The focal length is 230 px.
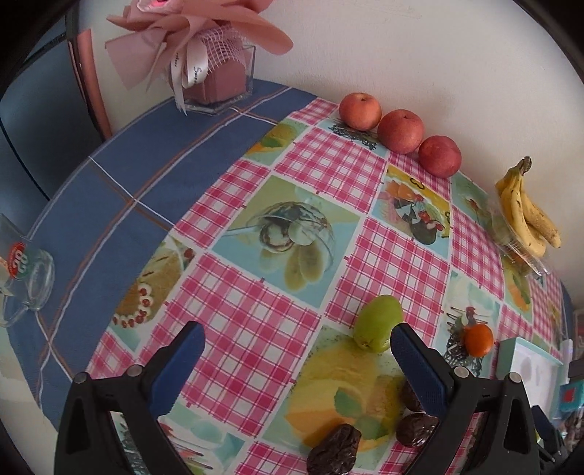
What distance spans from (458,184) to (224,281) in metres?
0.416

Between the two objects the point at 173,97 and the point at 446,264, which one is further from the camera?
the point at 173,97

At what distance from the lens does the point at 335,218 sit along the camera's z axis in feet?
0.775

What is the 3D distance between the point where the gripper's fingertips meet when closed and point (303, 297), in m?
0.066

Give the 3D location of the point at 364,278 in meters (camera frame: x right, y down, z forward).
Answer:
(0.067, 0.021, 0.211)

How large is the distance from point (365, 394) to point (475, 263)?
229 mm

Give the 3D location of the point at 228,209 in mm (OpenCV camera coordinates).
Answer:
(-71, -50, 226)

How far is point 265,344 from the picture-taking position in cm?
17.5

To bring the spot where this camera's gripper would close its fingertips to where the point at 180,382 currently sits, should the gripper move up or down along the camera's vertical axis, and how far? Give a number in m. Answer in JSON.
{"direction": "down", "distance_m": 0.018}

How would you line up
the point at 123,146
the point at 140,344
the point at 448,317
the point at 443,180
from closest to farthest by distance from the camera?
the point at 140,344
the point at 448,317
the point at 123,146
the point at 443,180

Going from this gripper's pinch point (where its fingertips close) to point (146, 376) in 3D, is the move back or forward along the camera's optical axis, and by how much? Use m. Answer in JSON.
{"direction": "back", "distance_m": 0.072}

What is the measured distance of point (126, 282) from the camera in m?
0.176

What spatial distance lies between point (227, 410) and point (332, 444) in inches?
3.46

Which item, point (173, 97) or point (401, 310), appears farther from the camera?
point (173, 97)

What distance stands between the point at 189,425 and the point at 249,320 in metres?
0.112

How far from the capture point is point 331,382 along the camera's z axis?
167 mm

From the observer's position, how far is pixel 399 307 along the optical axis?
17.0 cm

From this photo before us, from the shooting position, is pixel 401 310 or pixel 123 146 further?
pixel 123 146

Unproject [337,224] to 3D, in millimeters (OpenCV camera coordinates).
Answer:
(44, -35, 234)

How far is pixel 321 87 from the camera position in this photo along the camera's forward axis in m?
0.359

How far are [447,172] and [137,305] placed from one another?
452 millimetres

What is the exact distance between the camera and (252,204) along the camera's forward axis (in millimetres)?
232

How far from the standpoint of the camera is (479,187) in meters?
0.330

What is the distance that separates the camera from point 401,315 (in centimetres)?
16.9

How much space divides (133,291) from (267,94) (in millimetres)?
409

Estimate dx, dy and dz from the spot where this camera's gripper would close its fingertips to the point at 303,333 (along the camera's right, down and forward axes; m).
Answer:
(0.007, 0.030, 0.052)

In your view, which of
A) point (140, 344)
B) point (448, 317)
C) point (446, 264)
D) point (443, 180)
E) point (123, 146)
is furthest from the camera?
point (443, 180)
